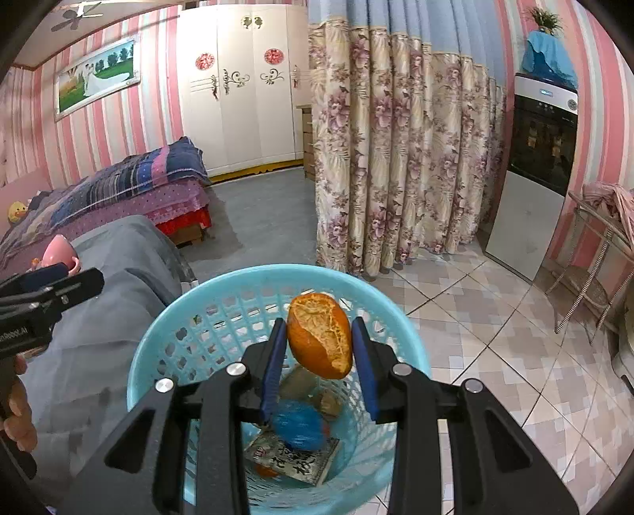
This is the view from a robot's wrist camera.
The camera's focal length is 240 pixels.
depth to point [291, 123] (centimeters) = 247.7
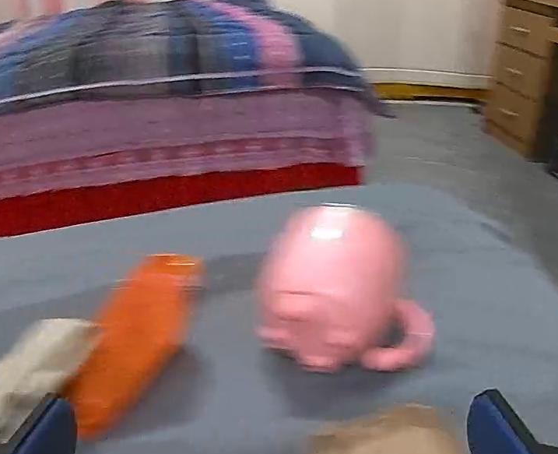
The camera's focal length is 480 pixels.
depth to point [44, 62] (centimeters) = 102.7
